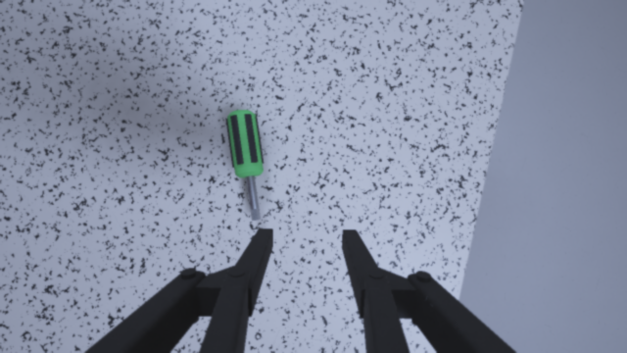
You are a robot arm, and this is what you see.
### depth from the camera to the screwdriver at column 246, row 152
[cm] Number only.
23.1

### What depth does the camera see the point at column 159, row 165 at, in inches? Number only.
9.9

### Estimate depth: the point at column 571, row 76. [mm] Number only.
1170

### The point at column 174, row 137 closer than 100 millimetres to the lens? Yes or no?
no

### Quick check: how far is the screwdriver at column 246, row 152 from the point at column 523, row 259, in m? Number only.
1.312

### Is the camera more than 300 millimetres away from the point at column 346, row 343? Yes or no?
no

